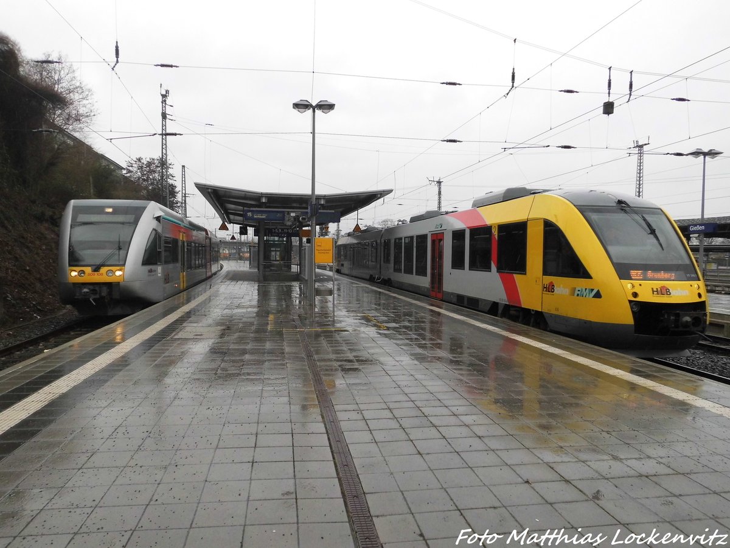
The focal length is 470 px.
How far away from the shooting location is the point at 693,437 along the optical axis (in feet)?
13.8

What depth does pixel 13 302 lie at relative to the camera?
14.4m

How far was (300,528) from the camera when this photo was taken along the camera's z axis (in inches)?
110

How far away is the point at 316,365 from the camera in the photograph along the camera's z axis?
21.7 ft

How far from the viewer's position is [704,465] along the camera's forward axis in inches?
144

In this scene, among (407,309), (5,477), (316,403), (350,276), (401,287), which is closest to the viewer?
(5,477)

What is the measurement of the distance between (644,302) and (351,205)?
1702 centimetres

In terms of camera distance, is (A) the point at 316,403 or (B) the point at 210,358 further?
(B) the point at 210,358

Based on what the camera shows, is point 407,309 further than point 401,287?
No

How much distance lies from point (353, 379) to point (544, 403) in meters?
2.28

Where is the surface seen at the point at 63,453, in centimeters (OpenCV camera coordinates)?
(-239, 142, 373)

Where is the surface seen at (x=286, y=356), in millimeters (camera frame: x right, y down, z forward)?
(-1203, 1259, 7176)

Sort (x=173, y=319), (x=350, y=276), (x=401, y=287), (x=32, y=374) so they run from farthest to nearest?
(x=350, y=276)
(x=401, y=287)
(x=173, y=319)
(x=32, y=374)

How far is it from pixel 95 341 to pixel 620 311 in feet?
28.9

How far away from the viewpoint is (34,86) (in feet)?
74.7

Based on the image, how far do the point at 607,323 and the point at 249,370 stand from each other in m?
5.80

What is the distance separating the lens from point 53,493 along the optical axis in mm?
3135

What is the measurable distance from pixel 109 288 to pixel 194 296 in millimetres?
4295

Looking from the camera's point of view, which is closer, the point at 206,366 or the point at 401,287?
the point at 206,366

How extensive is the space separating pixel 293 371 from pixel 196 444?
95.8 inches

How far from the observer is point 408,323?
34.2 ft

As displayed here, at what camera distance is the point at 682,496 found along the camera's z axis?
126 inches

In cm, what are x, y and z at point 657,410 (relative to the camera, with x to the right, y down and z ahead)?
(305, 142, 489)
